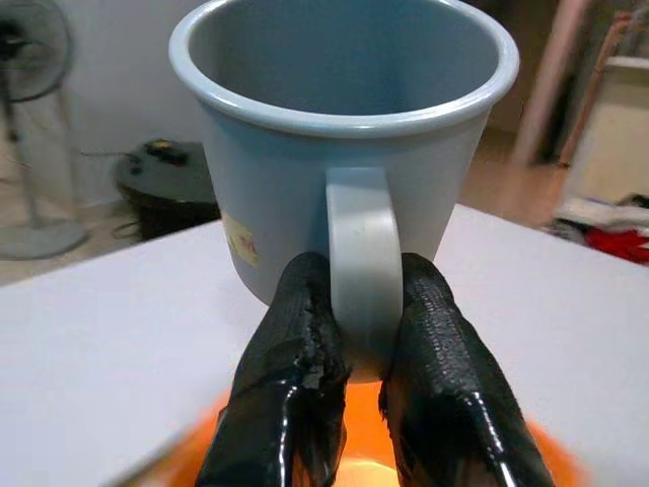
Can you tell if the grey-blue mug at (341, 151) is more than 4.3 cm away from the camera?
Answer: Yes
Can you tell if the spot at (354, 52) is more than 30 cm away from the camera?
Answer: No
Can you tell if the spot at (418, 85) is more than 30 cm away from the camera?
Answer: No
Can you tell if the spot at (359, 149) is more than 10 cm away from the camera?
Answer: No
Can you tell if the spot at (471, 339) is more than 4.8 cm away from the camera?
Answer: Yes
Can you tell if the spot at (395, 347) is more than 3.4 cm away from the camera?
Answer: Yes
